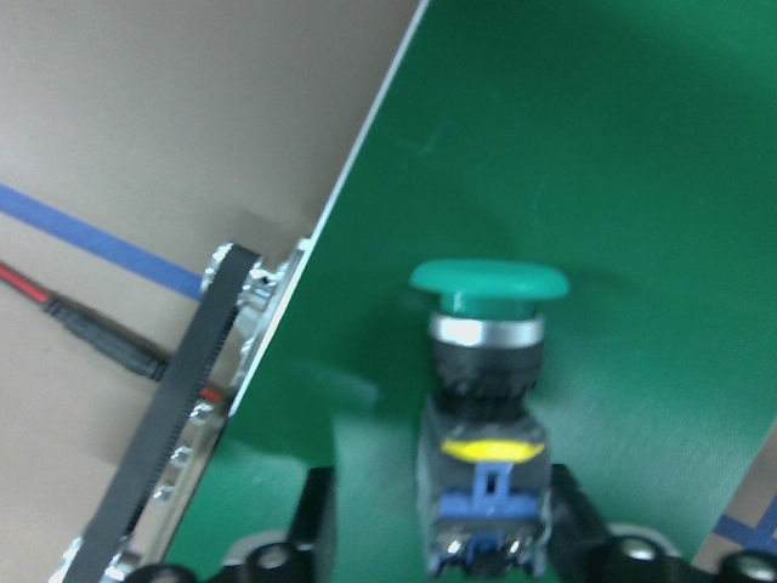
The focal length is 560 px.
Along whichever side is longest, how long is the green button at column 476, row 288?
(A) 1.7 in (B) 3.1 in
A

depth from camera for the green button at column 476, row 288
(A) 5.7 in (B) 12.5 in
A

